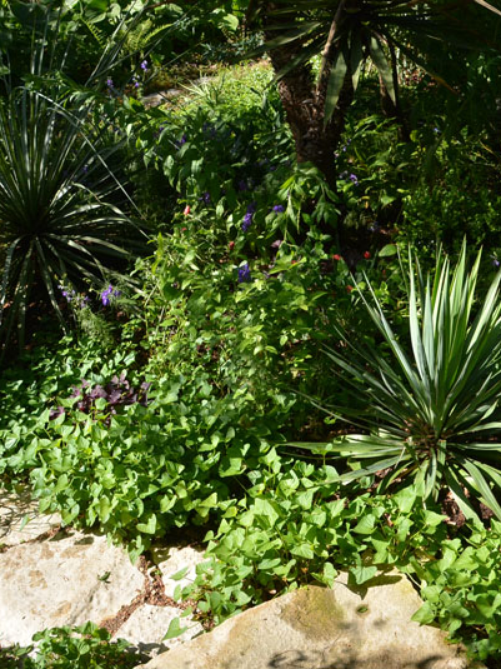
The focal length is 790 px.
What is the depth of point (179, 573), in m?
2.883
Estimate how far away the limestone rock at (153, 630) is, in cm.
262.7
